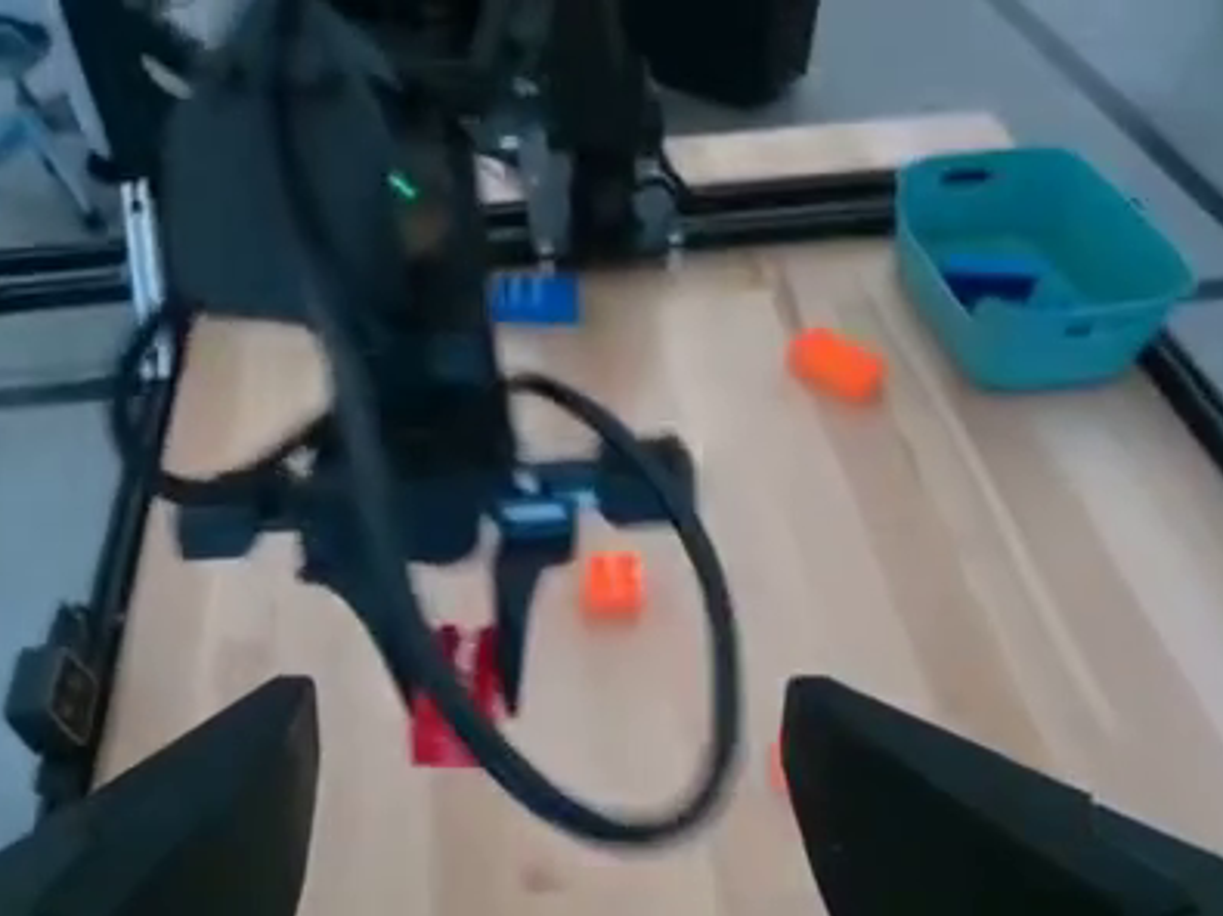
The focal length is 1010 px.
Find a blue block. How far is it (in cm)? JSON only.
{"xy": [537, 298], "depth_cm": 79.8}
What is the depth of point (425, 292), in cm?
31.2
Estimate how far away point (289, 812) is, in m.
0.09
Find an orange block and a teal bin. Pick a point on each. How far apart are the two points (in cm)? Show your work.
Orange block: at (834, 360), depth ≈ 71.9 cm
Teal bin: at (1020, 205), depth ≈ 79.9 cm
Difference in the image plane ≈ 22.7 cm
Depth difference = 79.9 − 71.9 = 8.0 cm
Distance = √(difference in the image plane² + depth difference²) = √(22.7² + 8.0²) = 24.1 cm
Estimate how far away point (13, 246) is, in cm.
99.4
